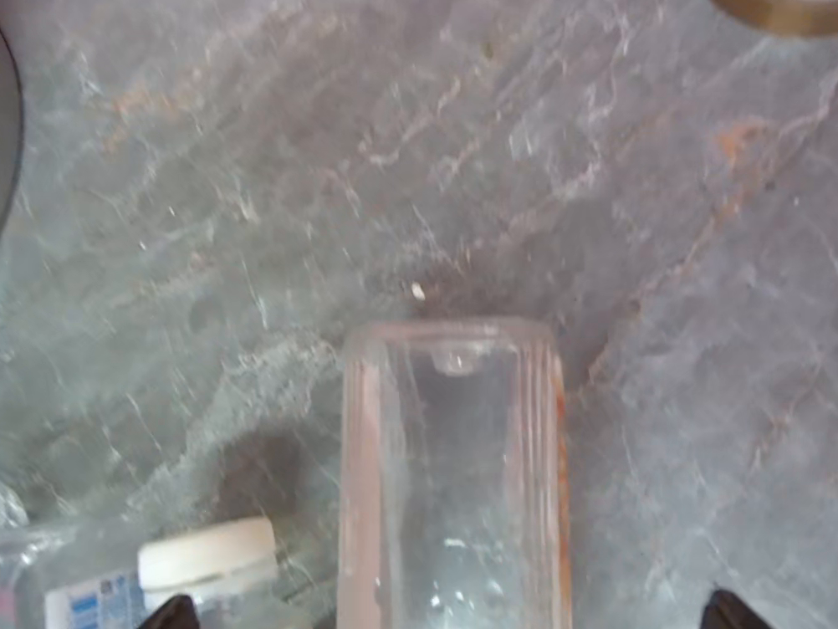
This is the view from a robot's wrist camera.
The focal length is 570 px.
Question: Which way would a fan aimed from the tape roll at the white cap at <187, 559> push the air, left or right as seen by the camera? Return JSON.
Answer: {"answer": "left"}

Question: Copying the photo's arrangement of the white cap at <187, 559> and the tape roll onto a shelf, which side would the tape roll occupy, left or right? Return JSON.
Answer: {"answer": "right"}

